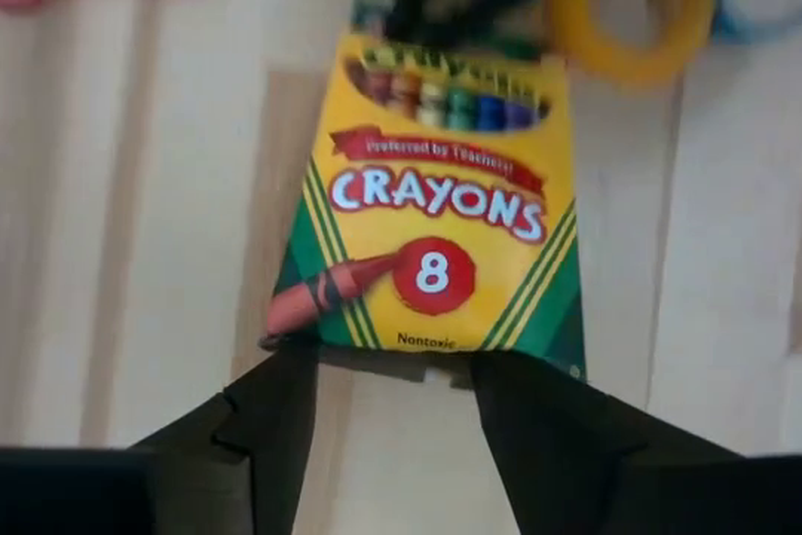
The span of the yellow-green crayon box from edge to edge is 60 mm.
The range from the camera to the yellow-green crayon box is 102 mm.
